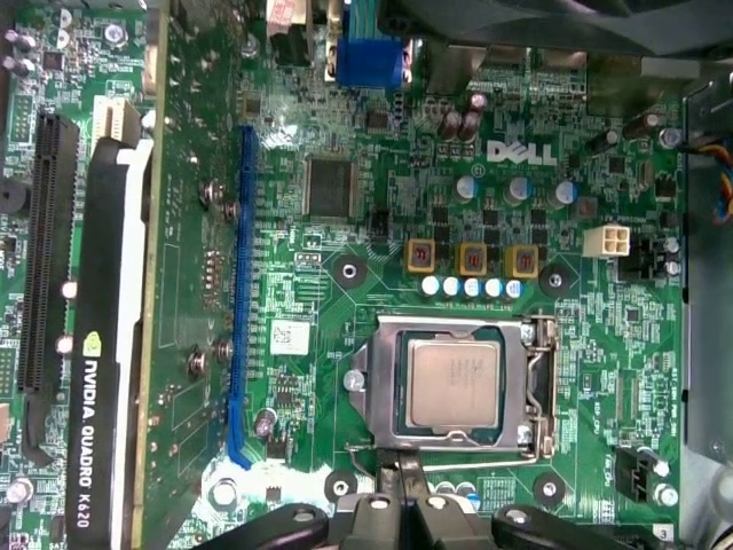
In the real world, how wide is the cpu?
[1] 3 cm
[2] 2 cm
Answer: 1
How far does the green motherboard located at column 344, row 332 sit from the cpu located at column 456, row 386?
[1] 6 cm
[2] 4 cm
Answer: 2
